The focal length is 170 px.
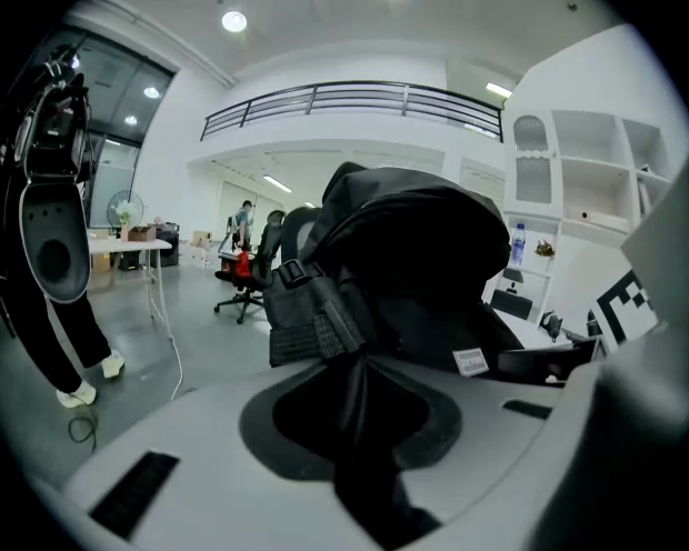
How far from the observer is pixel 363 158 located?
288.1 centimetres

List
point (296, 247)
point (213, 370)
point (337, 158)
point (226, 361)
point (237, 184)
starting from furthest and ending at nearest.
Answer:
point (237, 184)
point (337, 158)
point (226, 361)
point (213, 370)
point (296, 247)

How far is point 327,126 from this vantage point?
6.722 feet

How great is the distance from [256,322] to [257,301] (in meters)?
0.297

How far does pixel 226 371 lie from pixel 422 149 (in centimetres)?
325.8

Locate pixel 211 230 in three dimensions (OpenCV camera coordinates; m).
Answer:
(-3.577, -1.222, 3.772)

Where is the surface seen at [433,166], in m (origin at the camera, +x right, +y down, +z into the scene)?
(1.553, -1.912, 2.422)

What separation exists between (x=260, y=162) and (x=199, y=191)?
170.3 centimetres

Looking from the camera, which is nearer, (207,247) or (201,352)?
(201,352)

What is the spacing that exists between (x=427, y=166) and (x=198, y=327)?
406.0 cm

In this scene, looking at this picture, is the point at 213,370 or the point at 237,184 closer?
the point at 213,370

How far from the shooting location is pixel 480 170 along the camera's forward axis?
1830 mm

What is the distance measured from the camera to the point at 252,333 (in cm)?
144.5

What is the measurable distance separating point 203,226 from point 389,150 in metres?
4.579

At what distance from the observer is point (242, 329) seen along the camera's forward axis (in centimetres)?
146.0

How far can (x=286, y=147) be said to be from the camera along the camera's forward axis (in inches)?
96.34

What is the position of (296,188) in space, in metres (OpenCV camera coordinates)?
(-1.474, -2.669, 4.698)

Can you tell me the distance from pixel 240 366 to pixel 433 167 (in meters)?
3.778

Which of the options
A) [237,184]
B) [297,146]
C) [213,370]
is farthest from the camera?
[237,184]

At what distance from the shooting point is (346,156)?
9.321ft

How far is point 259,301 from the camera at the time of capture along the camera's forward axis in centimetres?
188.6

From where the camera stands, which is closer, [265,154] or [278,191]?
[265,154]

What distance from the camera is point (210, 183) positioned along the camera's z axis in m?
3.351
